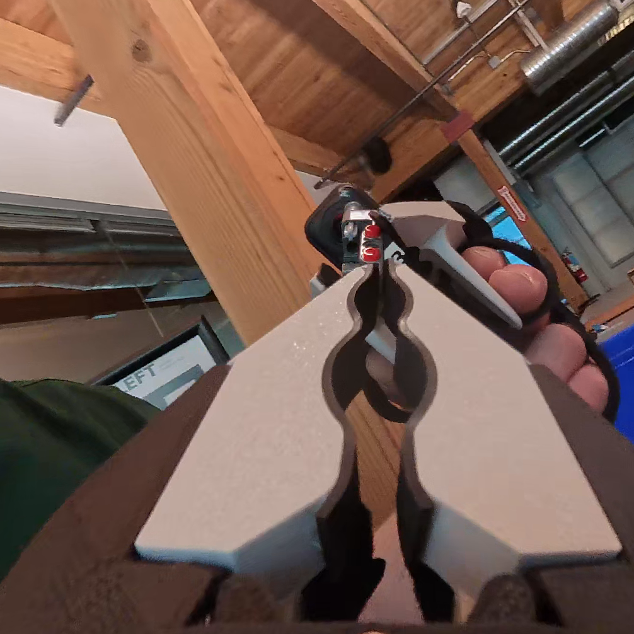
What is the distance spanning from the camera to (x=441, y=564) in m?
0.07

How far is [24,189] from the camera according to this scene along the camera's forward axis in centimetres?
235.3

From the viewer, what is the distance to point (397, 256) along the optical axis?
17.7 cm

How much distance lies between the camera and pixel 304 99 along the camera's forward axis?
4330mm

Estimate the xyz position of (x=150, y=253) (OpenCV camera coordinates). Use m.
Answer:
(-1.006, -0.402, 3.351)

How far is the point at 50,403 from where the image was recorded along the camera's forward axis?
36.6cm

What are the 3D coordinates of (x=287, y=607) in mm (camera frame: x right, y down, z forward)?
(-4, 43, 77)

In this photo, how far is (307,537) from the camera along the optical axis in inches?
2.72

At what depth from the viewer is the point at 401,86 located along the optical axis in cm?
477.6

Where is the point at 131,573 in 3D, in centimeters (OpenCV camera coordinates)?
(-2.2, 3.1, 6.4)

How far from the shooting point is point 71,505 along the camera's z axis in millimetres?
74

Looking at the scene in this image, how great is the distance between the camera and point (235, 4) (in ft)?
10.52
